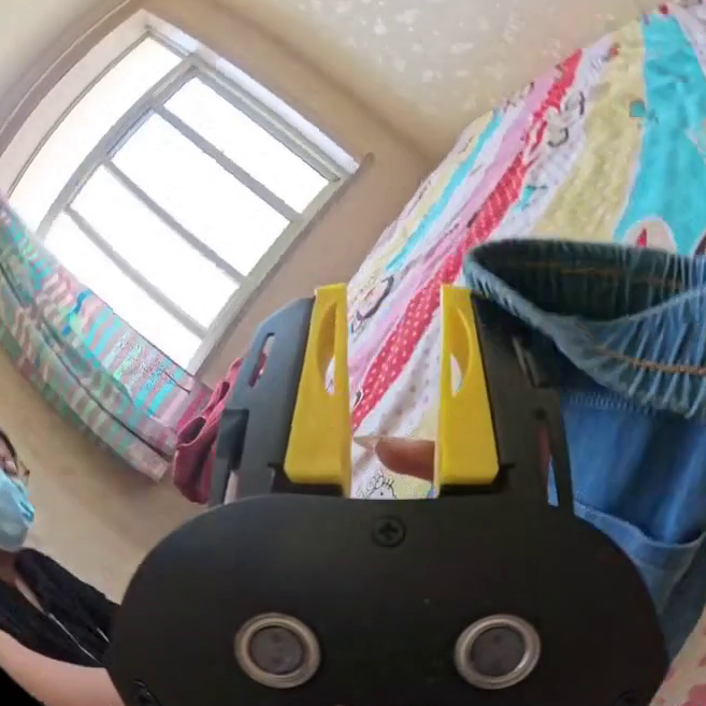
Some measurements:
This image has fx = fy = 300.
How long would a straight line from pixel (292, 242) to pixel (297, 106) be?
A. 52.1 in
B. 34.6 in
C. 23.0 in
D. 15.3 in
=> B
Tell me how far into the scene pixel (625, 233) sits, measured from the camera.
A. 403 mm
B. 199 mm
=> B
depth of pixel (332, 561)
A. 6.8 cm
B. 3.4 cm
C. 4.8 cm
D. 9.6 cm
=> C
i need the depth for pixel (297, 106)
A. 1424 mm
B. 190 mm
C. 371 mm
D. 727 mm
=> A
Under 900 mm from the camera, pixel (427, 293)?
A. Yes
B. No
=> A
